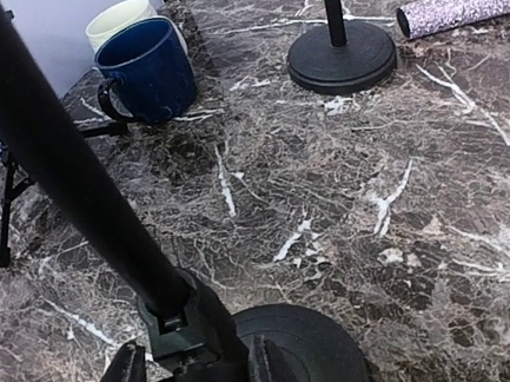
Quick one: lateral offset from the jaws to the small tripod at 7,189? (Unit: inches) Format: JSON Use signs: + is right.
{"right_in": -7.7}
Sideways move to line up with the blue mug at 143,71, please. (Unit: inches) Format: JSON Positive means right.
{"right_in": -2.1}
Tell me how far into the scene the small tripod at 7,189 sits, measured from the camera. (Unit: inches) Format: JSON
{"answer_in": 15.1}
How far is the blue mug at 143,71 from me, looking through this camera? (Unit: inches) Format: JSON
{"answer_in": 14.8}
